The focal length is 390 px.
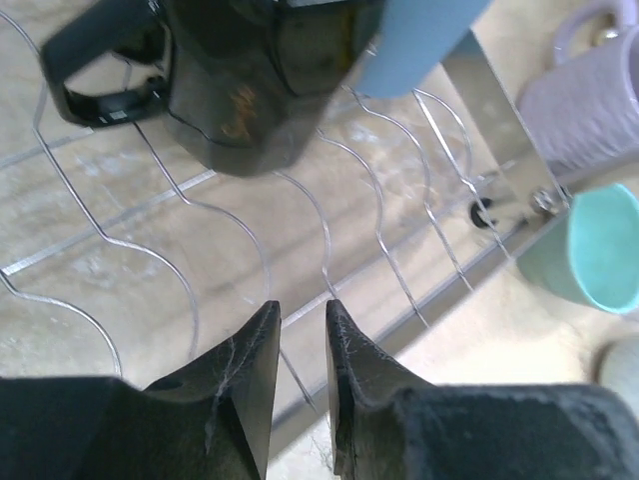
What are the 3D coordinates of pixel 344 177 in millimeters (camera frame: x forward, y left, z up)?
(266, -14, 45)

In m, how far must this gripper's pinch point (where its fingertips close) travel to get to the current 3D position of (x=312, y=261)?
0.102

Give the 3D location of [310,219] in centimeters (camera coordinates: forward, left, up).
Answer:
(25.3, 0.9, 1.5)

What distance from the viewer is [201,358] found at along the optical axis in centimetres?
9.1

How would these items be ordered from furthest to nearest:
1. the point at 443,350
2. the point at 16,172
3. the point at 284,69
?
the point at 443,350, the point at 16,172, the point at 284,69

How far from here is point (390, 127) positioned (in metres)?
0.285

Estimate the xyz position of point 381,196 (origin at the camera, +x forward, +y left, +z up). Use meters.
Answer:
(0.274, -0.040, 0.033)

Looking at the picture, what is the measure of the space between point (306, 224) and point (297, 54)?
0.459 ft

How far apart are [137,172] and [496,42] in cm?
31.6

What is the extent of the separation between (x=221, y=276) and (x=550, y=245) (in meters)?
0.220

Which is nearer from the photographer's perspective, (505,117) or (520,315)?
(505,117)

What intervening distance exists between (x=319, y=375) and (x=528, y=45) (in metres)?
0.345

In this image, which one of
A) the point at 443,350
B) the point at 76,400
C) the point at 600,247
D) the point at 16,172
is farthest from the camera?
the point at 600,247

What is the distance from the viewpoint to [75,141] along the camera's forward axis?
209mm

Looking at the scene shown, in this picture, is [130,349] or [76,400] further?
[130,349]

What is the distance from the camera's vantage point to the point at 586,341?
32.8cm

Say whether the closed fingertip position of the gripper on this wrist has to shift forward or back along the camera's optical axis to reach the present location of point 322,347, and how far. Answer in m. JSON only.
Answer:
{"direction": "forward", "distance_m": 0.096}

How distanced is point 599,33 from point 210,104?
0.343 m

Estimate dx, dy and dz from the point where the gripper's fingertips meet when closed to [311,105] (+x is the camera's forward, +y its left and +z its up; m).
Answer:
(-0.005, -0.003, 0.076)

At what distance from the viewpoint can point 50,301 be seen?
194 mm

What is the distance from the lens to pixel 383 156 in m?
0.280

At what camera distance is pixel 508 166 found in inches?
9.75

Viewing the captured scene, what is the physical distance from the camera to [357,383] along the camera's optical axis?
0.074 m

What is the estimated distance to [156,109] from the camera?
16.5 cm

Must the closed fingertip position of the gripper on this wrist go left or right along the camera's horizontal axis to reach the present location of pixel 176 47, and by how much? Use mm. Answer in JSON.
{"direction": "left", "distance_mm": 41}

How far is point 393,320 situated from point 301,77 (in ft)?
0.599

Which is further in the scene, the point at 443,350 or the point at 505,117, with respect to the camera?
the point at 443,350
